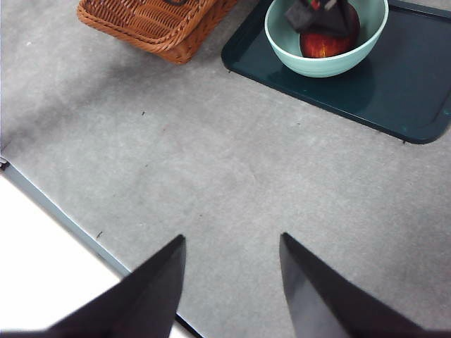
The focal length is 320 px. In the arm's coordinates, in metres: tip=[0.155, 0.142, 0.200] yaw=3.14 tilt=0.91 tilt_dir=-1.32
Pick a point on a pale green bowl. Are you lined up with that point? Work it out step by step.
Pale green bowl: pixel (373, 10)
Where the gripper would land if it went straight down: (293, 297)
Offset right in the image ~ 0.111 m
Offset up in the image ~ 0.260 m
Image right, in the arm's axes = (cos(yaw), sin(yaw)) = (cos(3.14), sin(3.14)) = (-1.000, 0.002)
Image up, in the arm's axes = (-sin(yaw), cos(yaw)) = (-0.002, -1.000)
Move = offset right * image right + offset up * image up = 0.111 * (-1.000, 0.002) + 0.260 * (-0.002, -1.000) = (-0.112, -0.260) m
New position = tip + move = (0.155, 0.142) + (-0.112, -0.260) = (0.043, -0.118) m
Distance to move = sqrt((-0.112)**2 + (-0.260)**2) = 0.283 m
Lined up (within 0.02 m)? 0.283 >= 0.02, so no
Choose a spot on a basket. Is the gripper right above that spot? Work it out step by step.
Basket: pixel (176, 32)
Where the gripper would land if it went straight down: (293, 297)
Offset right in the image ~ -0.096 m
Offset up in the image ~ 0.274 m
Image right, in the arm's axes = (cos(yaw), sin(yaw)) = (cos(3.14), sin(3.14)) = (-1.000, 0.002)
Image up, in the arm's axes = (-sin(yaw), cos(yaw)) = (-0.002, -1.000)
Move = offset right * image right + offset up * image up = -0.096 * (-1.000, 0.002) + 0.274 * (-0.002, -1.000) = (0.095, -0.274) m
New position = tip + move = (0.155, 0.142) + (0.095, -0.274) = (0.250, -0.132) m
Distance to move = sqrt(0.095**2 + (-0.274)**2) = 0.290 m
Lined up (within 0.02 m)? 0.290 >= 0.02, so no
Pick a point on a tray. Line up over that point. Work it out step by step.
Tray: pixel (397, 93)
Where the gripper would land if it went straight down: (293, 297)
Offset right in the image ~ 0.123 m
Offset up in the image ~ 0.190 m
Image right, in the arm's axes = (cos(yaw), sin(yaw)) = (cos(3.14), sin(3.14)) = (-1.000, 0.002)
Image up, in the arm's axes = (-sin(yaw), cos(yaw)) = (-0.002, -1.000)
Move = offset right * image right + offset up * image up = 0.123 * (-1.000, 0.002) + 0.190 * (-0.002, -1.000) = (-0.123, -0.190) m
New position = tip + move = (0.155, 0.142) + (-0.123, -0.190) = (0.032, -0.048) m
Distance to move = sqrt((-0.123)**2 + (-0.190)**2) = 0.226 m
Lined up already (within 0.02 m)? 0.226 >= 0.02, so no
